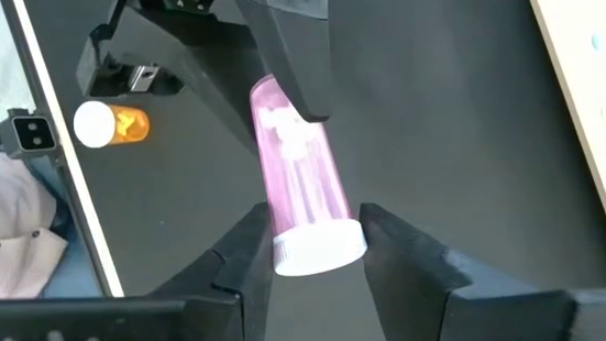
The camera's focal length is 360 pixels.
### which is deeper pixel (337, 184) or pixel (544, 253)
Pixel (544, 253).

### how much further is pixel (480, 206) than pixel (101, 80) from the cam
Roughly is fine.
16 centimeters.

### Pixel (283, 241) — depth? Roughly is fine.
9 centimeters.

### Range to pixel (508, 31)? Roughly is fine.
31 centimeters.

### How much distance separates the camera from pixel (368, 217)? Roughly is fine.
10 centimeters.

